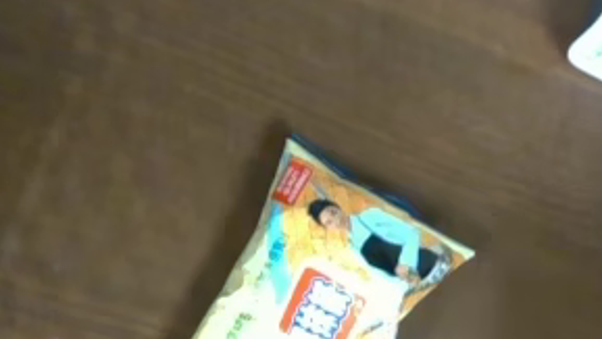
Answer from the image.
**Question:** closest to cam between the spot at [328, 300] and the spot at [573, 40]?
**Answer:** The spot at [328, 300].

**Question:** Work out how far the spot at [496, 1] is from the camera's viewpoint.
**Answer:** 49.0 cm.

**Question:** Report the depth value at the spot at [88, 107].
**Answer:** 43.8 cm.

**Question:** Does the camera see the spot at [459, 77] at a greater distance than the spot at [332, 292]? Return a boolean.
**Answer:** True

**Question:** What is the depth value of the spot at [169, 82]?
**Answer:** 44.8 cm.

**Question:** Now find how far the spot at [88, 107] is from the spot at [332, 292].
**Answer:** 19.4 cm.

